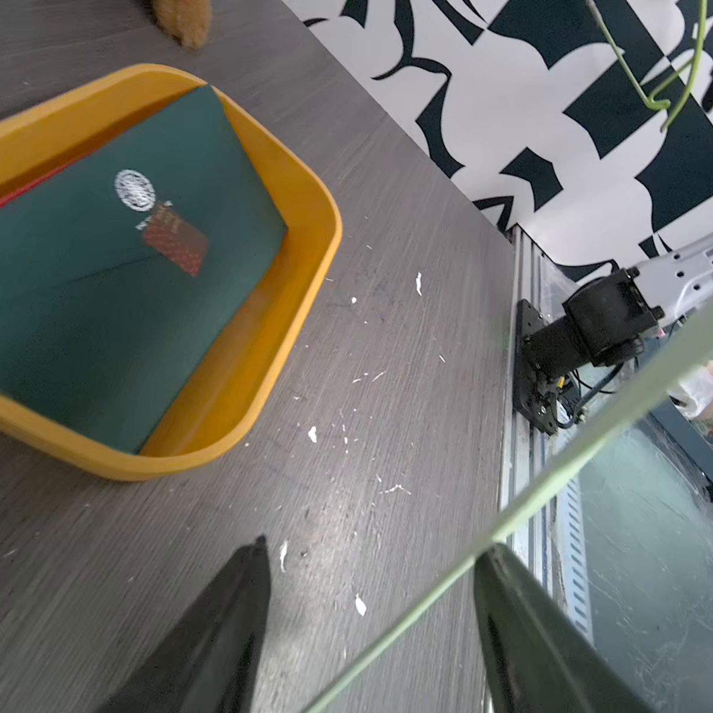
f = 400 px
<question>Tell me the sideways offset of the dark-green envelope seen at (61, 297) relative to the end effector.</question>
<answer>Left: 0.132 metres.</answer>
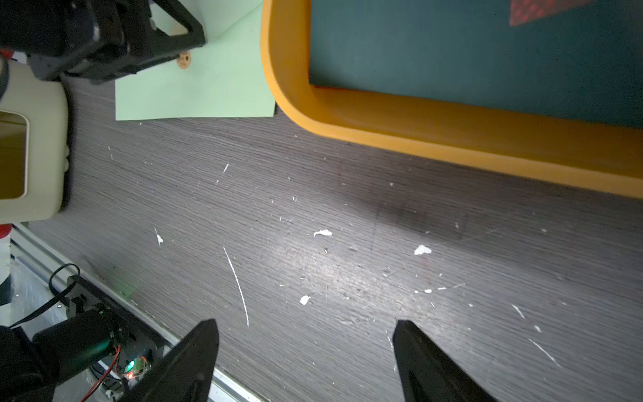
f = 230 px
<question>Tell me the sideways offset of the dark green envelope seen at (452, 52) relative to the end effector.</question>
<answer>Right: 0.071 metres.</answer>
